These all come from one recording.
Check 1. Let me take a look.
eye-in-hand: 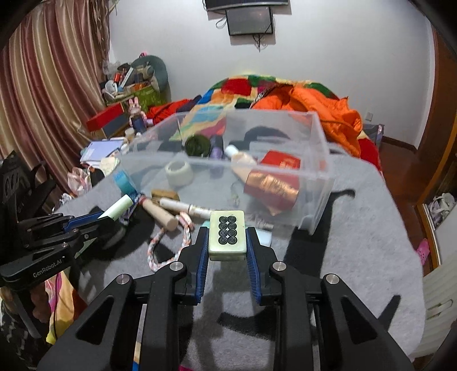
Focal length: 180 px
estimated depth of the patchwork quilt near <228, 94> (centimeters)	75.4
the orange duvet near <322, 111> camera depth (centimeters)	40.0
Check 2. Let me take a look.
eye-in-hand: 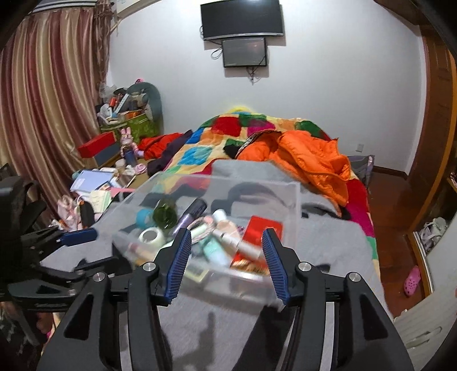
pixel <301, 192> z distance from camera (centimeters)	43.6
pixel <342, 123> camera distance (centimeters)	139.1
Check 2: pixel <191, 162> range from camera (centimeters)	70.5
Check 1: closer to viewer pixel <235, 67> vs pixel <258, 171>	pixel <258, 171>
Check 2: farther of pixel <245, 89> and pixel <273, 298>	pixel <245, 89>
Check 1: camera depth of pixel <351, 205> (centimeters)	17.5
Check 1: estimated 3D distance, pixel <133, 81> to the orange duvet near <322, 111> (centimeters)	186.3
